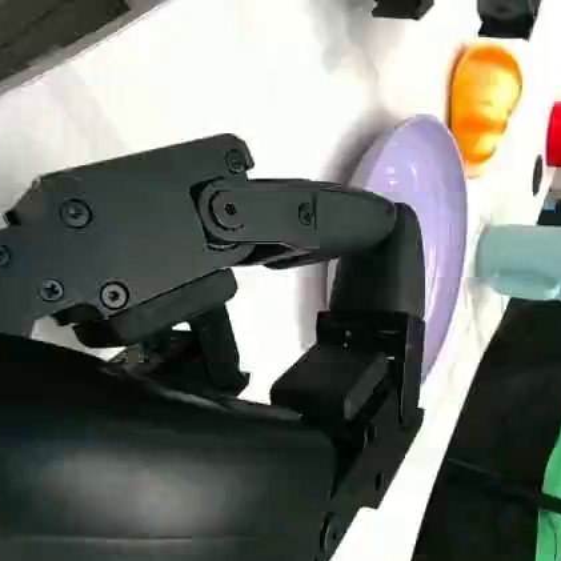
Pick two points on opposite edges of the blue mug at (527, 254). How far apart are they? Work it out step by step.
Physical span ≈ 7.9 cm
Opposite edges: (525, 299), (529, 225)
Span in the image = √((529 − 525)² + (299 − 225)²) = 74 px
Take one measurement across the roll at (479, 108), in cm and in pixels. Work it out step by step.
Physical span ≈ 5.3 cm
Opposite edges: (448, 106), (513, 112)
Span in the image = √((513 − 448)² + (112 − 106)²) = 65 px
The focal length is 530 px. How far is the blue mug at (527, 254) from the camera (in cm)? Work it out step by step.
Distance = focal length × physical span ÷ span in the image = 530 × 7.9 ÷ 74 = 56.6 cm
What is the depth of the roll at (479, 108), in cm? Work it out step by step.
Distance = focal length × physical span ÷ span in the image = 530 × 5.3 ÷ 65 = 43.2 cm
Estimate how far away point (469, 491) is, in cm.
90.6
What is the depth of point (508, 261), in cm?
53.4
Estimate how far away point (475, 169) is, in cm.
44.5
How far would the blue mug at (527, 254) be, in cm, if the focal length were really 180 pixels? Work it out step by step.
Distance = focal length × physical span ÷ span in the image = 180 × 7.9 ÷ 74 = 19.2 cm
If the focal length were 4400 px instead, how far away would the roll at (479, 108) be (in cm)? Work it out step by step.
Distance = focal length × physical span ÷ span in the image = 4400 × 5.3 ÷ 65 = 358.8 cm
